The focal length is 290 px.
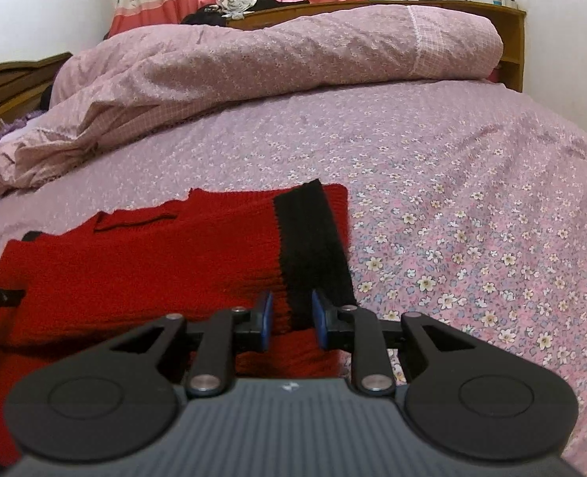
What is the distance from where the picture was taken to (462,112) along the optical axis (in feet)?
1.252

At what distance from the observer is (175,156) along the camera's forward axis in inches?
16.94

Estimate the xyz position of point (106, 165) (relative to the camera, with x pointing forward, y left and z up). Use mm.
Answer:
(489, 374, 142)

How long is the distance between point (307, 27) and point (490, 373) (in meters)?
0.675

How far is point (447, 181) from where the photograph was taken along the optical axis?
245 mm

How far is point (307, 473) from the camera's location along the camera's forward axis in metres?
0.035

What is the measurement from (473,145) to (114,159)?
2.032 ft

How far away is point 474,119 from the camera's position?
35.1 centimetres

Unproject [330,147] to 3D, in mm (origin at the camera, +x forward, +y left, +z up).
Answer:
(347, -46, 112)

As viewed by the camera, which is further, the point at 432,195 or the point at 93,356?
the point at 432,195

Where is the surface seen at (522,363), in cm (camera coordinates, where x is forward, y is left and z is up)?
(5.2, -5.7, -3.2)

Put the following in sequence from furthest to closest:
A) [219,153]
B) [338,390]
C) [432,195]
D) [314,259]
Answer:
[219,153] → [432,195] → [314,259] → [338,390]

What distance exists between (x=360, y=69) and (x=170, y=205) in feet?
1.536

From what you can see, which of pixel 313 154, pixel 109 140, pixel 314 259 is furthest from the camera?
pixel 109 140

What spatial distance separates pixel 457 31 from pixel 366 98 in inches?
13.70

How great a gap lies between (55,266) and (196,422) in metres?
0.258

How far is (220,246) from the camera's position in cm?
19.7

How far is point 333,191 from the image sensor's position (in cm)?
22.2

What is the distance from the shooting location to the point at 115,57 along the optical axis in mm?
815

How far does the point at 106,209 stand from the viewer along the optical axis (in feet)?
1.136

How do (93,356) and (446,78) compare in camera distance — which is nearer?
(93,356)

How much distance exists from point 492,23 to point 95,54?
222.8 centimetres
